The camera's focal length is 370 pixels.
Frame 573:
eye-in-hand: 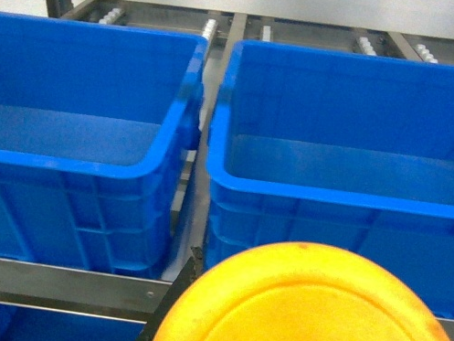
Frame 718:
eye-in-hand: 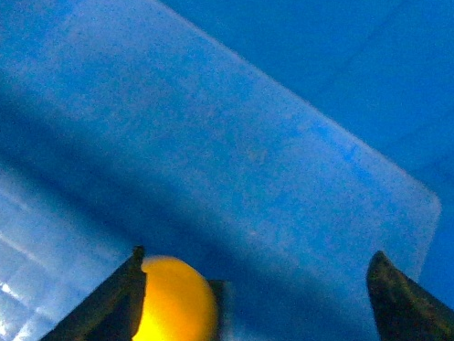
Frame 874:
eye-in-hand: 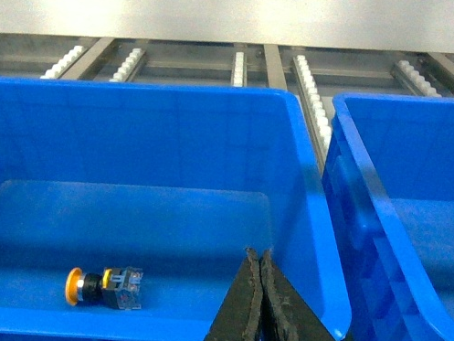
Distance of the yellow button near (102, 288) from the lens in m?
0.364 meters
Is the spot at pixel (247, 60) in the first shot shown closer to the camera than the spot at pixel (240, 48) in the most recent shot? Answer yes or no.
Yes
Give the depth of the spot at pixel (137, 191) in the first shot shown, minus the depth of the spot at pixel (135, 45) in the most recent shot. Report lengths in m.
-0.729 meters
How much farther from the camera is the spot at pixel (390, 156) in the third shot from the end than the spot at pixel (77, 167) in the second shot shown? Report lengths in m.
0.390 meters
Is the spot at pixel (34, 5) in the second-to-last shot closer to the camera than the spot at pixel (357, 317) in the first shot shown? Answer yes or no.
No
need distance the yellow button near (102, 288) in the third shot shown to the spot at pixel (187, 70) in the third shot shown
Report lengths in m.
0.786 meters
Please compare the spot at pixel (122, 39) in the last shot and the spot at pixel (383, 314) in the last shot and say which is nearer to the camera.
The spot at pixel (383, 314) in the last shot
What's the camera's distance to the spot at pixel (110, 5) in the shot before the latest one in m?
0.255 meters
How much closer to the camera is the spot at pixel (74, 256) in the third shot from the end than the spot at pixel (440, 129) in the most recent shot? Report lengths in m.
0.102 meters
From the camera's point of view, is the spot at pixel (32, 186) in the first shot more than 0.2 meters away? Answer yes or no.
Yes
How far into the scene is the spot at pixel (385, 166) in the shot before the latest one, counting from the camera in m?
0.264 meters
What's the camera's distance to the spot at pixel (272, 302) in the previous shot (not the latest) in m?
0.223 meters
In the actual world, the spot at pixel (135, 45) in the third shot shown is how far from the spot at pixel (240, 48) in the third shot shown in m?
0.292 meters
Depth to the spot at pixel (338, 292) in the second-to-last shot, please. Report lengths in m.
0.234 meters
